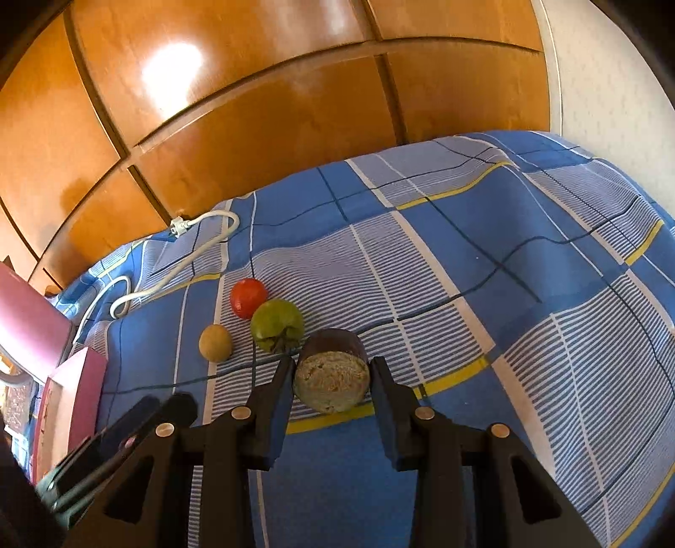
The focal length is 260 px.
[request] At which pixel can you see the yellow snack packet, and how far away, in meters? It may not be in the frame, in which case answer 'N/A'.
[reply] N/A
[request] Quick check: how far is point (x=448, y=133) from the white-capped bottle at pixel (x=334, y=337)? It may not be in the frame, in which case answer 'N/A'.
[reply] N/A
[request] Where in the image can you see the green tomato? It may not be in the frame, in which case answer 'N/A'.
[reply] (x=276, y=325)
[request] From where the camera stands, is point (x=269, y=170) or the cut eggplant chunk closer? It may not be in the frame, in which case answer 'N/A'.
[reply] the cut eggplant chunk
